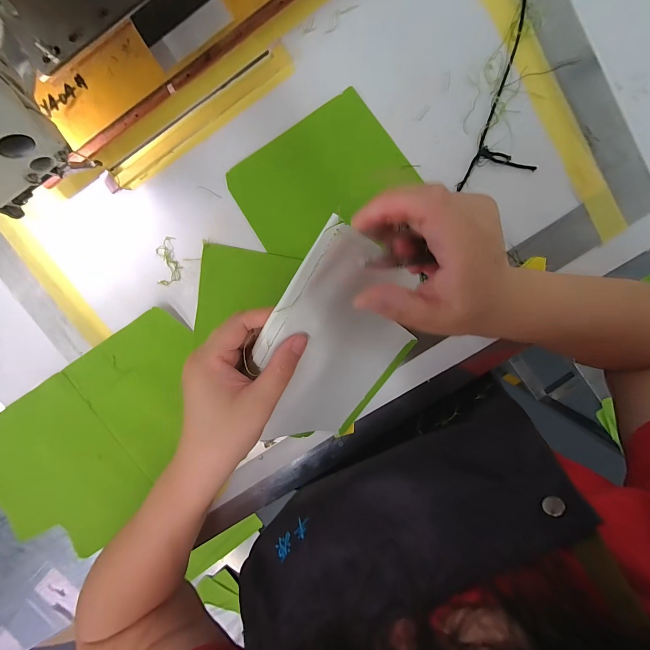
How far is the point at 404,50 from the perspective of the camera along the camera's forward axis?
10.12 inches

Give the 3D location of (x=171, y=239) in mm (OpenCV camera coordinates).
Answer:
(-141, -79, 282)

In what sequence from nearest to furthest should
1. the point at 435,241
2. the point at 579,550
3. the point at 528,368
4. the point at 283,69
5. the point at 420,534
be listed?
1. the point at 435,241
2. the point at 579,550
3. the point at 420,534
4. the point at 283,69
5. the point at 528,368

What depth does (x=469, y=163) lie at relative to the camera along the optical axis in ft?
0.88

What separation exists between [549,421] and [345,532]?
0.96 m

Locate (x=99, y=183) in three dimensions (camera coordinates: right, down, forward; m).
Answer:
(-0.201, -0.126, 0.274)

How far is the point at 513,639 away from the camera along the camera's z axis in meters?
0.17

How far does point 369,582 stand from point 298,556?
60 millimetres

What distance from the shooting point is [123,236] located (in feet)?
0.93

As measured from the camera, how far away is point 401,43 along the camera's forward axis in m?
0.26

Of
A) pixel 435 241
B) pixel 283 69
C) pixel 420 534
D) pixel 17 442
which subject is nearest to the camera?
pixel 435 241

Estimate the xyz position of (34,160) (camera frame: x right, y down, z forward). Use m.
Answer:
(-0.176, -0.099, 0.186)

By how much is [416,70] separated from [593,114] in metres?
0.16

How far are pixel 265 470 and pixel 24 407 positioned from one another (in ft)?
0.82

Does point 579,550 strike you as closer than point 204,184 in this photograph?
Yes

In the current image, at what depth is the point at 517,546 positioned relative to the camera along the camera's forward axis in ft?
0.64

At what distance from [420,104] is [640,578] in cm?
34.9

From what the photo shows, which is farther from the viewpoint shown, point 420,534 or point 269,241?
point 269,241

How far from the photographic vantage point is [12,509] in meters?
0.32

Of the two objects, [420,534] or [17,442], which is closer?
[420,534]

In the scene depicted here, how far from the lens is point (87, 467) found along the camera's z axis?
1.030 feet

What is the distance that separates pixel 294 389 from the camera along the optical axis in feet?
0.77

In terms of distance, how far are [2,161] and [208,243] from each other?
132mm
